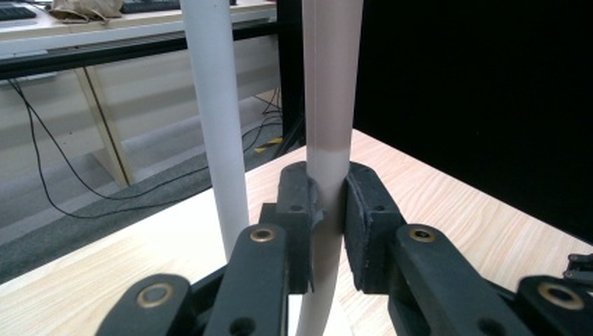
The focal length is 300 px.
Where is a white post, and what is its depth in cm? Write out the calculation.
Position in the image: (223, 115)
Edges: (203, 130), (240, 124)
Size in pixels = √((240 − 203)² + (130 − 124)²) = 37 px
Actual size ≈ 1.8 cm
Distance from the camera = focal length × actual size ÷ size in pixels = 300 × 1.8 ÷ 37 = 14.6 cm
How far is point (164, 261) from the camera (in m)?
0.394
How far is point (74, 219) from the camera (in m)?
1.290
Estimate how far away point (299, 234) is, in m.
0.077
